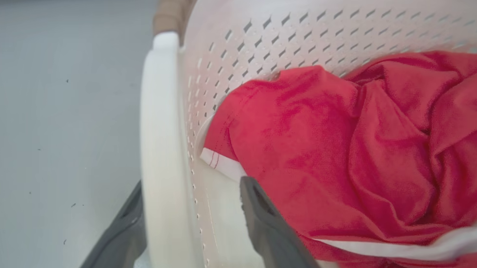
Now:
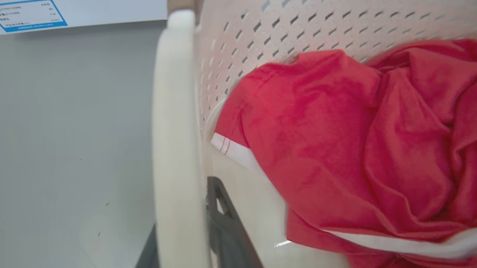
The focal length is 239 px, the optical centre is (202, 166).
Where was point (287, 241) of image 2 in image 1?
hidden
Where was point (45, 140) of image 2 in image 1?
[43, 143]
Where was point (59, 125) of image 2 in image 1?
[57, 127]
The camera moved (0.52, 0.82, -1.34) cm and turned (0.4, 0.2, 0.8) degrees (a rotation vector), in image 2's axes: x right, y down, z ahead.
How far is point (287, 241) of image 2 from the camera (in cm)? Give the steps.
In image 1: hidden, so can't triangulate
Depth ≈ 21.7 cm
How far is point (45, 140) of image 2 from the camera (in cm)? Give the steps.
In image 1: (43, 143)
Lens distortion: small
Corrected for the turn = (43, 143) rotated by (-0.4, -0.2, -0.8) degrees = (42, 147)
Disparity in y = 147 - 140 = 7 px, too small to triangulate
Depth ≈ 23.1 cm
